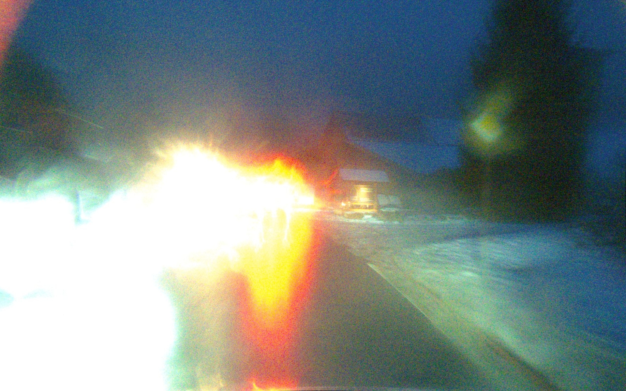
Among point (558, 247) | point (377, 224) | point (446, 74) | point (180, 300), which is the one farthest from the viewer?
point (377, 224)

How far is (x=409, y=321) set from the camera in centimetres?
635

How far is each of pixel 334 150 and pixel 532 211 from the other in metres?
28.4

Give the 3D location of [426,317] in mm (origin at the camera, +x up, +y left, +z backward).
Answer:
(-1484, -1348, -6552)

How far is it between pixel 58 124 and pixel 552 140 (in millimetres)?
30844

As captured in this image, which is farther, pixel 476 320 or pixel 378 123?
pixel 378 123

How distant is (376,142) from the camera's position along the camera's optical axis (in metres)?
45.0

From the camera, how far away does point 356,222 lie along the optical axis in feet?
86.3

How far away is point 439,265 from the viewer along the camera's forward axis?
10.1 meters

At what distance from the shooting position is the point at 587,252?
13879mm

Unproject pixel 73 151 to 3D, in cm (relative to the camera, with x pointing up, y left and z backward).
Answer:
(304, 1887, -4055)

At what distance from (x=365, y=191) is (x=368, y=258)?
801 inches

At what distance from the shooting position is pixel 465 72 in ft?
27.2

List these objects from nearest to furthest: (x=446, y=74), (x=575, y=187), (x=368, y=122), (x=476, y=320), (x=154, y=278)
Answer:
1. (x=476, y=320)
2. (x=446, y=74)
3. (x=154, y=278)
4. (x=575, y=187)
5. (x=368, y=122)

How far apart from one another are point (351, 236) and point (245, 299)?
427 inches

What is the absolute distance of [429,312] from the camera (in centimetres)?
679

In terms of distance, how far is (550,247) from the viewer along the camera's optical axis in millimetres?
15147

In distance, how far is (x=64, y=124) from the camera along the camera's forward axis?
121 feet

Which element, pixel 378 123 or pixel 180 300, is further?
pixel 378 123

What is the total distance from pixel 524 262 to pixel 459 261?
3305mm

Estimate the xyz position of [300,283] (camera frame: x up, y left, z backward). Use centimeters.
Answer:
(-148, 30, -900)

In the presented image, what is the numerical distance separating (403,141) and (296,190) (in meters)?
13.6

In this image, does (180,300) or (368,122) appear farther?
(368,122)
